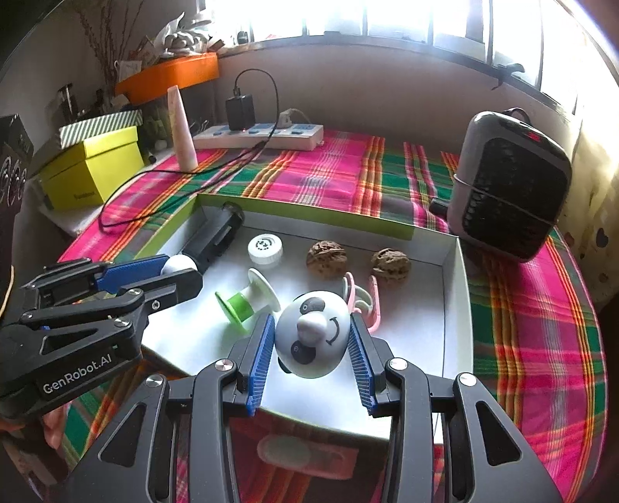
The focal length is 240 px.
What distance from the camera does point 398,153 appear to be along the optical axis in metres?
0.349

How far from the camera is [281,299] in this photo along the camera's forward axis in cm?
16.8

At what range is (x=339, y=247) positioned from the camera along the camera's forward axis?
0.168 metres

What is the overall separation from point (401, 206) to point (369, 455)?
22.5 cm

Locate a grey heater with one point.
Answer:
(510, 185)

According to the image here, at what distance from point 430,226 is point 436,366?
0.144 meters

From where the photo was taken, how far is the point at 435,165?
1.068 feet

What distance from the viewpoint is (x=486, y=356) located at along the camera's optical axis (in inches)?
4.94

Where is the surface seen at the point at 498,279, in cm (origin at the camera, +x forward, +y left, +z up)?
(16.8, -17.7, -1.9)

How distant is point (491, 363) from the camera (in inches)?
4.74

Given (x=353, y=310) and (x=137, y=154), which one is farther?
(x=137, y=154)

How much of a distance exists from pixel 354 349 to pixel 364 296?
0.208 feet

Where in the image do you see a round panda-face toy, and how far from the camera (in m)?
(313, 339), 0.102 m

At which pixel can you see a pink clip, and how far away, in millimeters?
(363, 300), 156 millimeters

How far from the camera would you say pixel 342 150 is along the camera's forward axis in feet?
1.157

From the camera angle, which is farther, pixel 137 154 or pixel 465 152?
pixel 137 154

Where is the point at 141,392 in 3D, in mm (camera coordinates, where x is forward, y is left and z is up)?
(55, 55, -44)

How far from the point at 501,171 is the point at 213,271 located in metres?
0.254

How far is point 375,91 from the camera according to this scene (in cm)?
39.2

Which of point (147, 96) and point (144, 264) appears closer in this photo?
point (144, 264)

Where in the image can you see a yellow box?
(90, 170)
